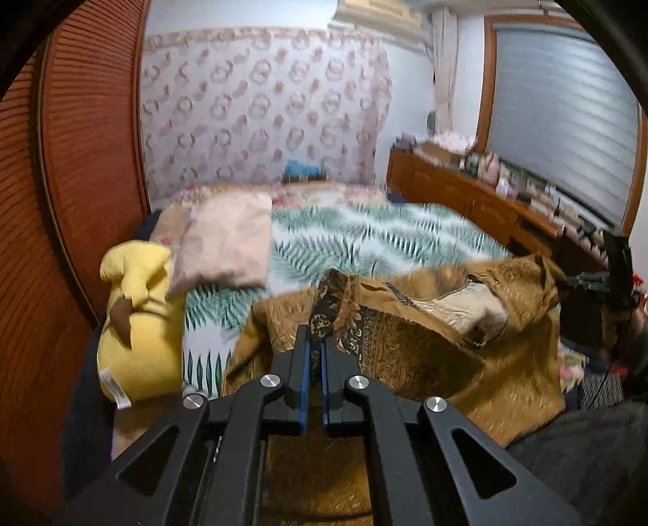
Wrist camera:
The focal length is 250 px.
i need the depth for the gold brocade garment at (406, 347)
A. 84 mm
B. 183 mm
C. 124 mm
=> C
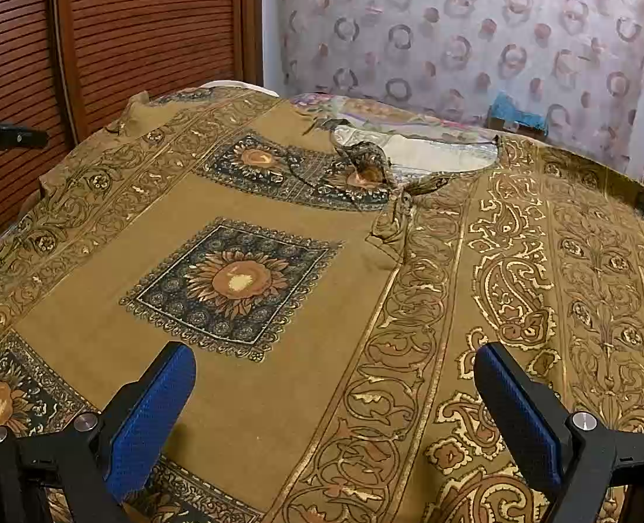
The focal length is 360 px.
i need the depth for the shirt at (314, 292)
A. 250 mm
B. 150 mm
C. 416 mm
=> A
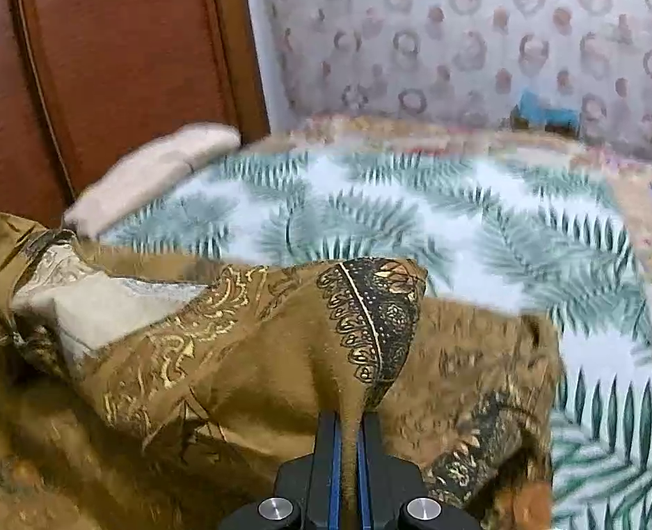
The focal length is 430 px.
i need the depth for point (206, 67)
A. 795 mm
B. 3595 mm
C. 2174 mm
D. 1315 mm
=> D
